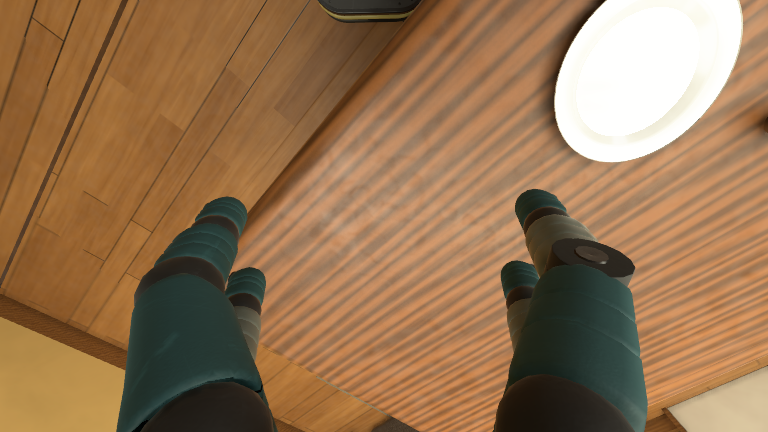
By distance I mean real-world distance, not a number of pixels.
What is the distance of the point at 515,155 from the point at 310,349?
1.936ft

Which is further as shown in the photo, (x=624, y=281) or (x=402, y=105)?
(x=402, y=105)

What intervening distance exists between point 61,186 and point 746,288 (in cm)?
272.9

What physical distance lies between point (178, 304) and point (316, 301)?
0.546 meters

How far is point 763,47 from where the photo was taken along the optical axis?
14.76 inches

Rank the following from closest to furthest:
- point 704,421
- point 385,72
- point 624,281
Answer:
1. point 624,281
2. point 385,72
3. point 704,421

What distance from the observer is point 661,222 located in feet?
1.624

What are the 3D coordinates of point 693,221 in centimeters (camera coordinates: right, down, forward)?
(56.0, 1.0, 49.5)

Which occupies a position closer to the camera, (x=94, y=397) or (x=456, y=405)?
(x=456, y=405)

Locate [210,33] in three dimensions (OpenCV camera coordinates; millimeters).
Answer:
(-768, -808, 1211)

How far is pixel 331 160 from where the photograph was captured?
437mm

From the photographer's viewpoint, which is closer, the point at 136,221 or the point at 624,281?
the point at 624,281

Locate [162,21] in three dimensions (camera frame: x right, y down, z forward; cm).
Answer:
(-96.3, -84.6, 118.9)

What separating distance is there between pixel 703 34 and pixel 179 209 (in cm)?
203.2

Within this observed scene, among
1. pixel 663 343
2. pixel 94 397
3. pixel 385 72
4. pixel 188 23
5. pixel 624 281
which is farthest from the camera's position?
pixel 94 397

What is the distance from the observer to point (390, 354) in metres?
0.644

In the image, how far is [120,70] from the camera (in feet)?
4.167

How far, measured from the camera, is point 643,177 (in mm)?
456

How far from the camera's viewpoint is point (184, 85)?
1.301 m

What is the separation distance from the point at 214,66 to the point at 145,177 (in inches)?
29.42

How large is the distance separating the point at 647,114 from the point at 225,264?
1.875 feet

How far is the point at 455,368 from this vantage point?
26.37 inches

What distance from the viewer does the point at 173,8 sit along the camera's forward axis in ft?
3.837
